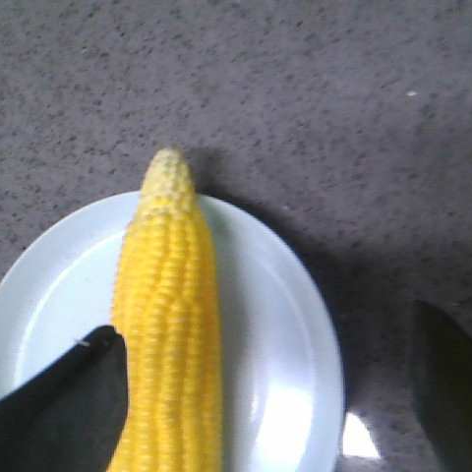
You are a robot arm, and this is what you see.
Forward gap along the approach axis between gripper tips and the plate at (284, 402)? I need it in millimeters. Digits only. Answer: 78
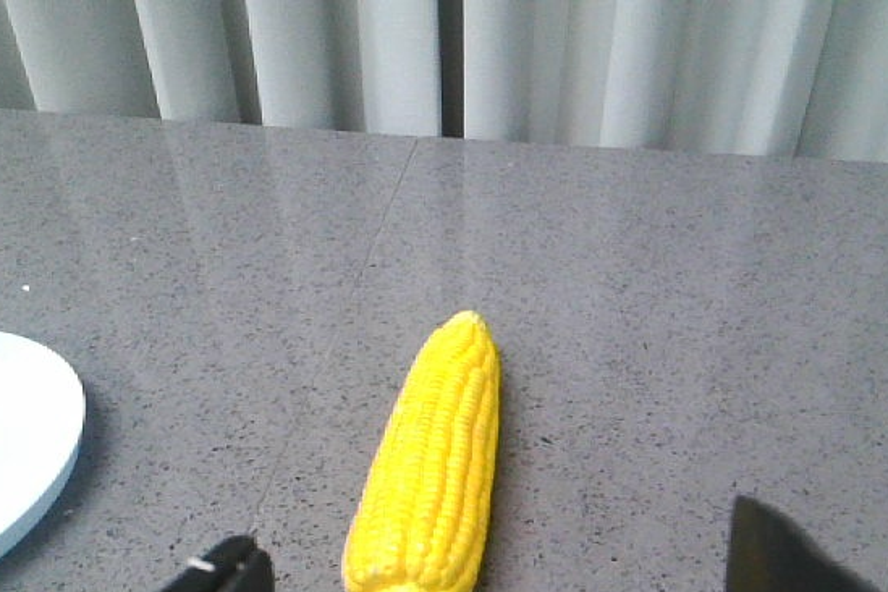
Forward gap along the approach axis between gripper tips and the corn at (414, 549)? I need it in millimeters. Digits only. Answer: 141
